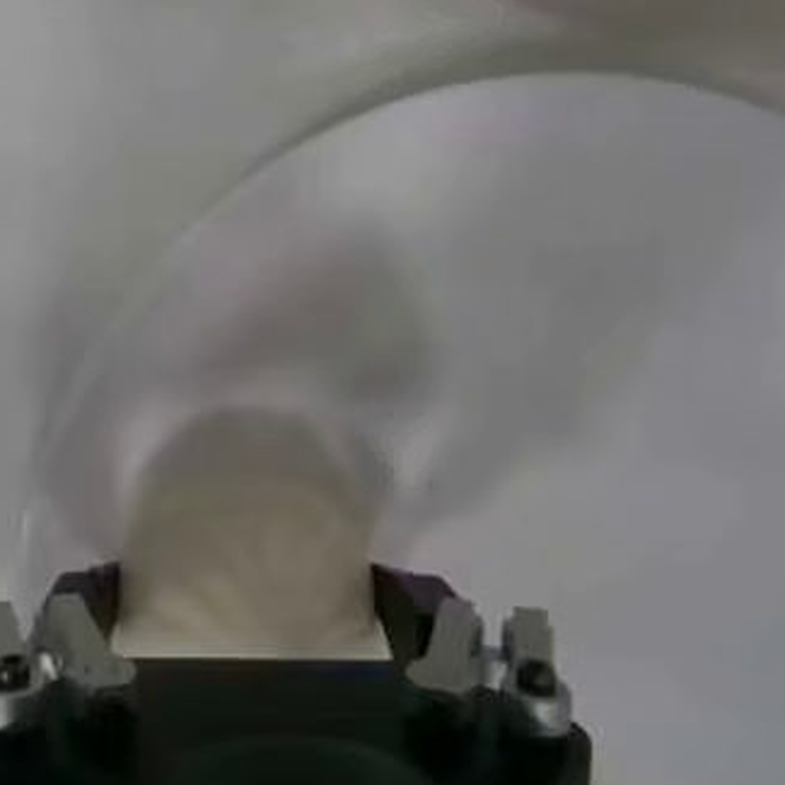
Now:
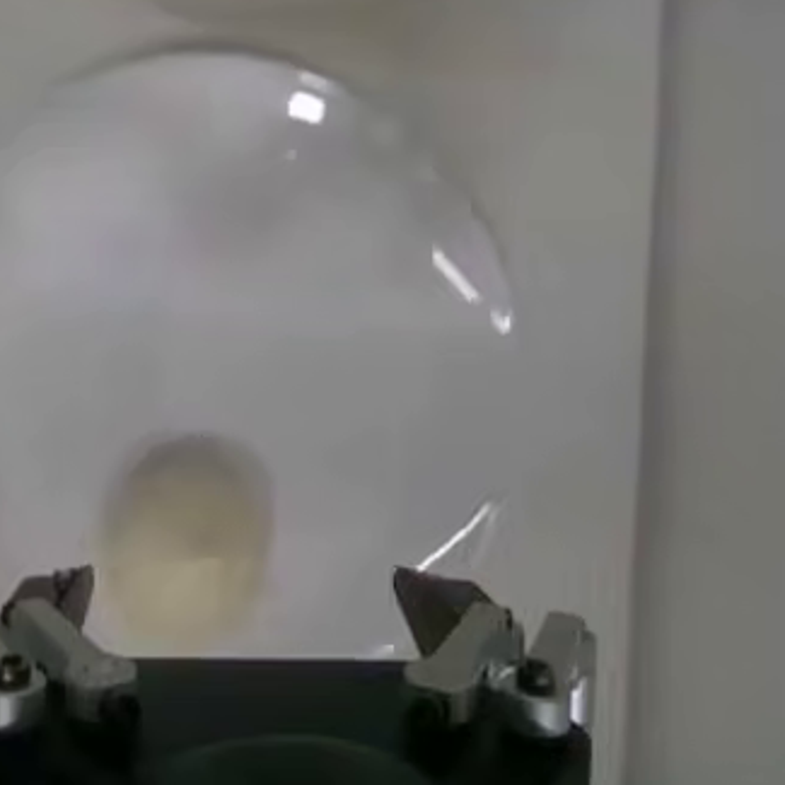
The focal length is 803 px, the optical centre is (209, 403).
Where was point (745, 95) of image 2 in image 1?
out of view
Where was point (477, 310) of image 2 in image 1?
out of view
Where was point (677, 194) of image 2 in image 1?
out of view
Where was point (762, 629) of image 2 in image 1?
out of view
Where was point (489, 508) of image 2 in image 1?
out of view
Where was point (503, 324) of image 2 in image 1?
out of view
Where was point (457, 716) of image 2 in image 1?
on the gripper
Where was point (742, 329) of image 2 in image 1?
out of view
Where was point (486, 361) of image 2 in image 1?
out of view
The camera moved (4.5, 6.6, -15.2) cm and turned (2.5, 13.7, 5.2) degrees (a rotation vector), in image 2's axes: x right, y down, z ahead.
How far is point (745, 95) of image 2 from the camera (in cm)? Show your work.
Match in image 1: out of view, so can't triangulate
Depth by eye ~ 42.7 cm
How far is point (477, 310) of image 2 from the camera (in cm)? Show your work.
Match in image 1: out of view, so can't triangulate
Depth by eye ~ 44.0 cm
